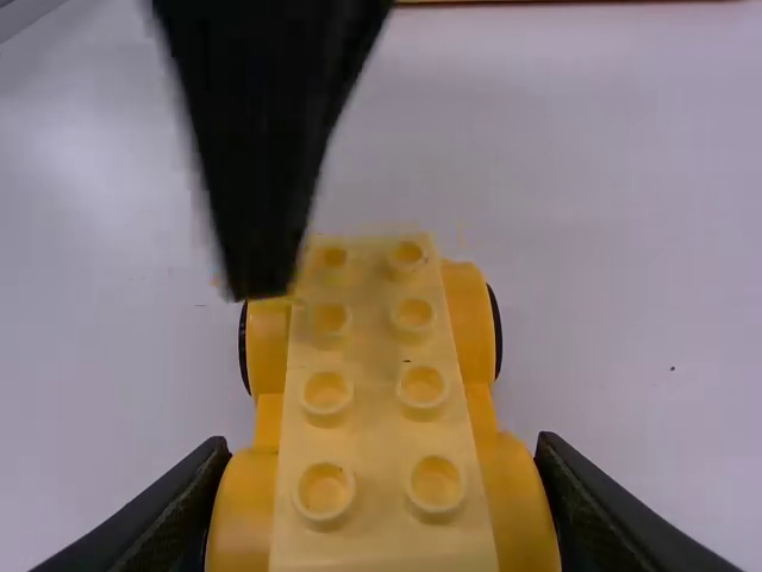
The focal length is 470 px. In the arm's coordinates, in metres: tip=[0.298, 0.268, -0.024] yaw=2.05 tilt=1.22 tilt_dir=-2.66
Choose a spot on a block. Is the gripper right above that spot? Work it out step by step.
Block: at (379, 487)
Where the gripper would land: (385, 462)
Gap right in the image ≈ -0.001 m
Gap up in the image ≈ -0.014 m
Image right, in the arm's axes = (cos(yaw), sin(yaw)) = (cos(2.05), sin(2.05)) = (-0.461, 0.887)
Image up, in the arm's axes = (-sin(yaw), cos(yaw)) = (-0.887, -0.461)
Move = gap right × image right + gap up × image up = -0.001 × (-0.461, 0.887) + (-0.014) × (-0.887, -0.461) = (0.013, 0.006) m
Goal = tip + move = (0.298, 0.268) + (0.013, 0.006) = (0.311, 0.274) m
Length of the move = √(0.013² + 0.006²) = 0.014 m
Lined up (within 0.02 m)? 0.014 < 0.02, so yes
